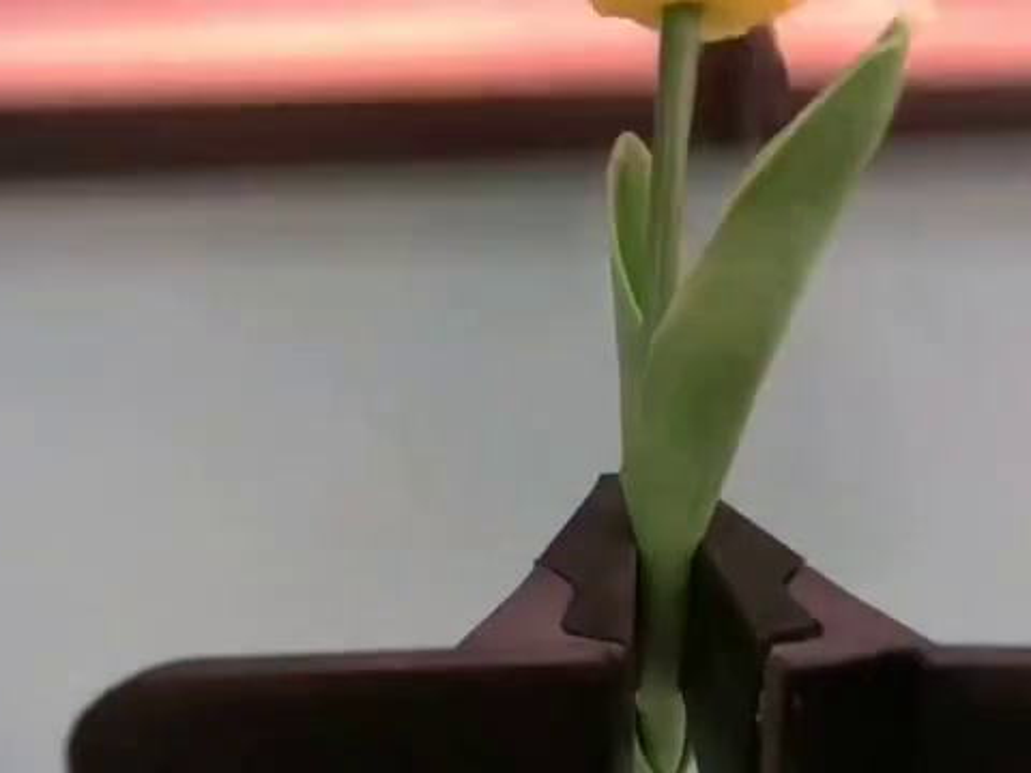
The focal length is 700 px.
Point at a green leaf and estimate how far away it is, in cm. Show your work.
Position in the image: (720, 331)
Edge pixels: (702, 257), (796, 300)
Apparent span = sqrt((796 - 702)^2 + (300 - 257)^2) = 103 px
Real span ≈ 1.2 cm
Depth = focal length * real span / apparent span = 700 * 1.2 / 103 = 8.2 cm
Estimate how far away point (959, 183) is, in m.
0.184
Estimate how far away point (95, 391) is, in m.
0.172
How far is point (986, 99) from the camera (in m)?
0.184
